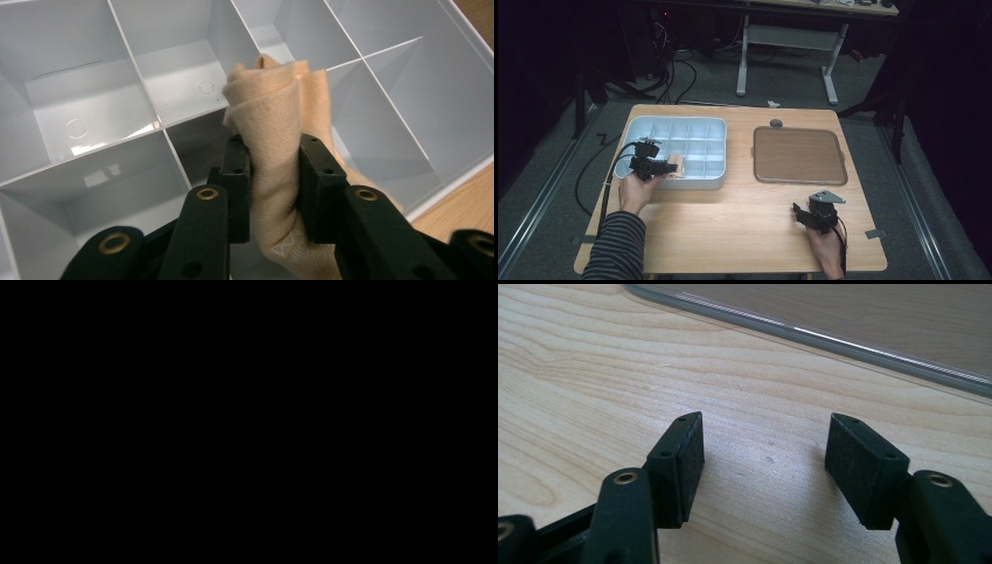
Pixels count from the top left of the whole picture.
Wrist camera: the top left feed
Q1. I need to know if the rolled beige cloth near (x=277, y=125) is closer than 170 mm to the camera. Reply YES or NO.
A1. YES

Q2. Between the spot at (x=208, y=202) and the spot at (x=376, y=173), which is further from where the shot was taken?
A2. spot at (x=376, y=173)

Q3. Can you tell how far the spot at (x=310, y=21) is from the camera in mm? Leave out the unit.
A3. 177

